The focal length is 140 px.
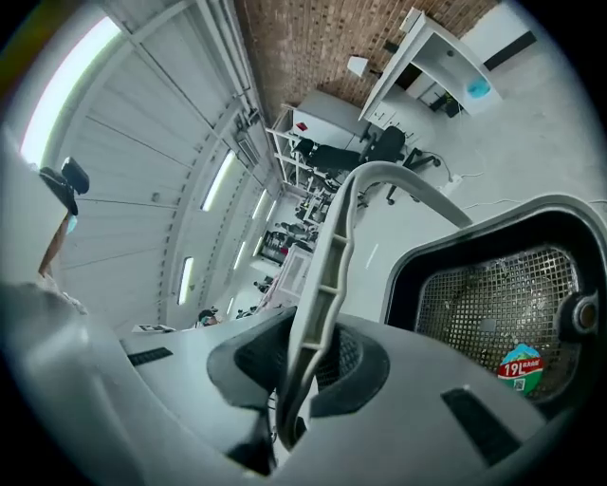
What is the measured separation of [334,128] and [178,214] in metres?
2.713

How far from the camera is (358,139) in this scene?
1.524 m

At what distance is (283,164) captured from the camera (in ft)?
10.915

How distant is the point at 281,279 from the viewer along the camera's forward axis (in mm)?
1732

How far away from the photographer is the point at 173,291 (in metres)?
2.223

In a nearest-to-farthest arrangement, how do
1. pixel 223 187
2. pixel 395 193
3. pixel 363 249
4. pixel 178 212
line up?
pixel 395 193 < pixel 363 249 < pixel 178 212 < pixel 223 187

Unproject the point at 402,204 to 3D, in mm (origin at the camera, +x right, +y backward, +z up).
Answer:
(962, -1207, 357)

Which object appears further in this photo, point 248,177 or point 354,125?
point 248,177

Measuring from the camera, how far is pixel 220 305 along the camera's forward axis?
460.0 centimetres

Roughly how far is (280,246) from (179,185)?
3.086m

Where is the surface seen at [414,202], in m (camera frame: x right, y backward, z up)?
(0.970, -1.041, 0.337)

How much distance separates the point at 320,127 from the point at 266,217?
334.4cm

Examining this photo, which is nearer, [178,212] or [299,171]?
[178,212]

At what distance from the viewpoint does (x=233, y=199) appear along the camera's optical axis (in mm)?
3800

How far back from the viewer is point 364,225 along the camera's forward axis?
6.203 ft

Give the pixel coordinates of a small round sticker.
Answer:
[519,366]

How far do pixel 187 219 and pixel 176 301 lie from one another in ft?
6.023

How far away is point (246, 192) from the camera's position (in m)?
4.185
